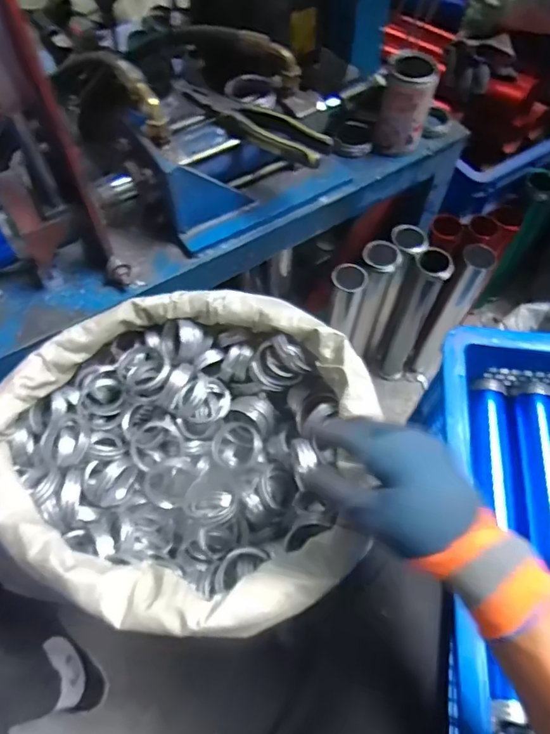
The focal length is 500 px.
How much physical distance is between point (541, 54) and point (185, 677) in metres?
1.202

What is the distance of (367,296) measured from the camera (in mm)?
856

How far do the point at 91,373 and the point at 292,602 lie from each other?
0.334 meters

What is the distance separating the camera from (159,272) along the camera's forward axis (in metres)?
0.589

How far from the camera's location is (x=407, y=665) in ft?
1.428

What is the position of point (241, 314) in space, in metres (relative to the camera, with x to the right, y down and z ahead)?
(-0.038, -0.060, 0.565)

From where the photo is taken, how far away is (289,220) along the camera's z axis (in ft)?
2.097

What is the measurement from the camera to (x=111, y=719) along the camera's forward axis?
0.783m

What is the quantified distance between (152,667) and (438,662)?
56.2 cm

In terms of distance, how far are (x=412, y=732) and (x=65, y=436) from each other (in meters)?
0.439

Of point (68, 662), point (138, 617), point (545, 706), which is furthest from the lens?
point (68, 662)

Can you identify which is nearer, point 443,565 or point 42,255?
point 443,565

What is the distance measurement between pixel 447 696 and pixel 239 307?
1.395ft

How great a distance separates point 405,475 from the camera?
1.124 ft

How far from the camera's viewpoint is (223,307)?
0.565 meters

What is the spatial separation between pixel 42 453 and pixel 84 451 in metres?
0.056

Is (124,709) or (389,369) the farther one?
(389,369)

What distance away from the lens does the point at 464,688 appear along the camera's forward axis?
41.4 cm

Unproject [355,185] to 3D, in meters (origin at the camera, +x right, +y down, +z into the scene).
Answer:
(0.108, -0.242, 0.671)

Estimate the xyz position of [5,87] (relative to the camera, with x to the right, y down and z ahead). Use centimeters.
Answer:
(-20.5, -21.3, 38.2)

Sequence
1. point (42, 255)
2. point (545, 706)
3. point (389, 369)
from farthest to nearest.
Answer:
1. point (389, 369)
2. point (42, 255)
3. point (545, 706)

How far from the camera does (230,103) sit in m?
0.583

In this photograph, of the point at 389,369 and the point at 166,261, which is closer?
the point at 166,261
